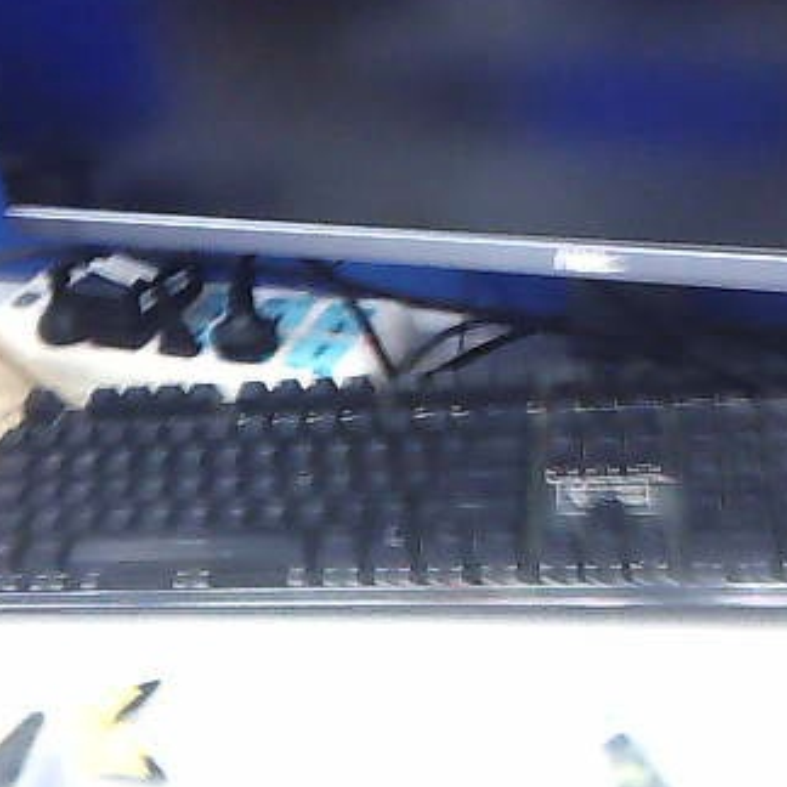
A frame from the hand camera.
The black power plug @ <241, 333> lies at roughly 0.625 m from the camera.
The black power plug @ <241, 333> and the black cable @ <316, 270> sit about 0.062 m from each other.
